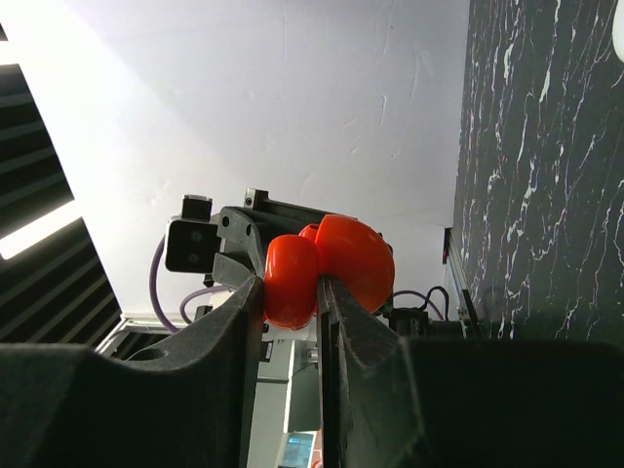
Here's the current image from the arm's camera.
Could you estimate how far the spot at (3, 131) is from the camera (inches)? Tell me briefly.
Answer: The distance between the lens and the spot at (3, 131) is 77.5 in.
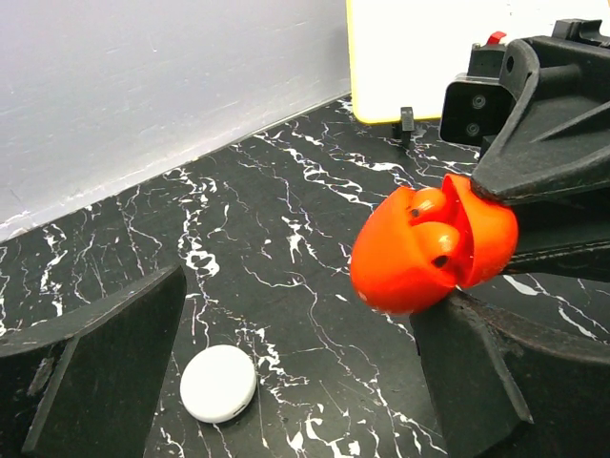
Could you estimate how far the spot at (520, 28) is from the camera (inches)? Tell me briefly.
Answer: The distance between the lens and the spot at (520, 28) is 16.9 in.
